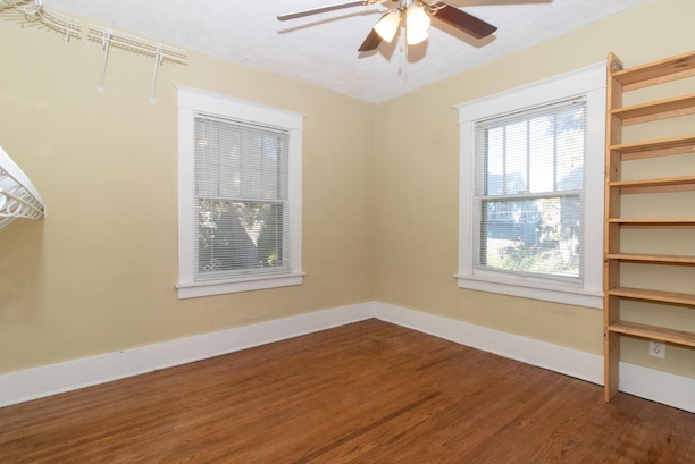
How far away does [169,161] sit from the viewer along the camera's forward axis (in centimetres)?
287

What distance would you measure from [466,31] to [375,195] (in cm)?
235

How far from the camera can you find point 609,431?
2012 mm

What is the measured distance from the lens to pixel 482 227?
11.1 feet

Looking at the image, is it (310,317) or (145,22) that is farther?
(310,317)

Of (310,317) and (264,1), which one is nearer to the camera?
(264,1)

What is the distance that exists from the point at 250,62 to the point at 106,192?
66.4 inches

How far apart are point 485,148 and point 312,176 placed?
176cm

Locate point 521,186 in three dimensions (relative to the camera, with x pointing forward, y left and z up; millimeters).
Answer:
(3080, -1522, 397)

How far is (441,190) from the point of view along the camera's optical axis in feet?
11.9

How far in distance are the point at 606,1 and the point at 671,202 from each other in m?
1.40

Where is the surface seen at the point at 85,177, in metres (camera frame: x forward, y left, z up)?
(2.52, 1.90, 0.40)

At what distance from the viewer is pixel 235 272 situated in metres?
3.28

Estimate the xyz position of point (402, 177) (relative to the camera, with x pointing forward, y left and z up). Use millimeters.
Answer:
(4011, -628, 623)

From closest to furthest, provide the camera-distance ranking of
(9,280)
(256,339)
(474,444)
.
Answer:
(474,444) < (9,280) < (256,339)

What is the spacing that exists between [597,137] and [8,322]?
4.27 meters

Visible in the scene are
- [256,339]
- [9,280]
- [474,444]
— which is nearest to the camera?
[474,444]

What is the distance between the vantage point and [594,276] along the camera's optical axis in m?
2.61

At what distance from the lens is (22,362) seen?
7.61ft

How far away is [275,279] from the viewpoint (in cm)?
350

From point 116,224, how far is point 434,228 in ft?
9.43

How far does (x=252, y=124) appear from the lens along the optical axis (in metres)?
3.33

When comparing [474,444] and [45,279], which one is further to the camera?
[45,279]
